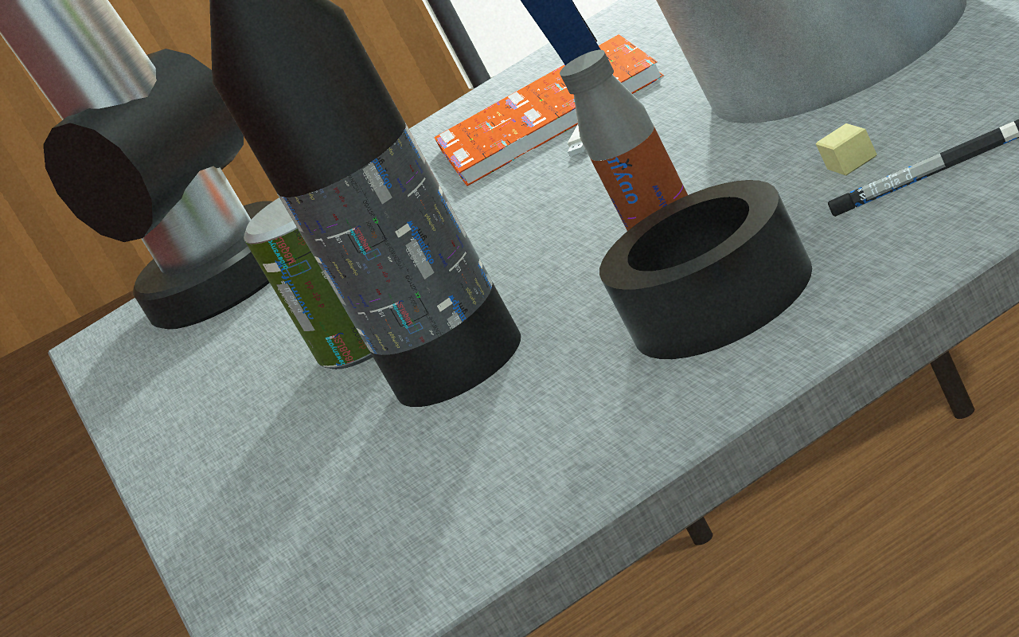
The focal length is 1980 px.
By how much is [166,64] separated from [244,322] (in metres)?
0.22

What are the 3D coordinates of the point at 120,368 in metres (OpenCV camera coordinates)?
(-0.306, 0.039, 1.563)

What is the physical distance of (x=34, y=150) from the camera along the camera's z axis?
4721mm

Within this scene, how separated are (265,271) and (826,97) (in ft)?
1.29

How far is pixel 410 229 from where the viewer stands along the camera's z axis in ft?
3.85

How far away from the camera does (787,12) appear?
1306 millimetres

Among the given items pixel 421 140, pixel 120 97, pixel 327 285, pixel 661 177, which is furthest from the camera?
pixel 421 140

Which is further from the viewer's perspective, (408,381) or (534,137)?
(534,137)

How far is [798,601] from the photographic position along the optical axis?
240.8 centimetres

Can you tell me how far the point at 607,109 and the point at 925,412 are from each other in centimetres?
156.3

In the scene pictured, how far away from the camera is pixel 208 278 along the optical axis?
5.074 feet

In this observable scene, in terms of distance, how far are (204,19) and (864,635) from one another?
281.3 cm

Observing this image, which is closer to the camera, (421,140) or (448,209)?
(448,209)

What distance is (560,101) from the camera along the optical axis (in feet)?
5.16

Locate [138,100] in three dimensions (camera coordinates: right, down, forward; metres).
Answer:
(-0.286, -0.168, 1.529)

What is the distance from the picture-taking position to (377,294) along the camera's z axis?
3.887 feet

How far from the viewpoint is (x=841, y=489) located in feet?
8.46
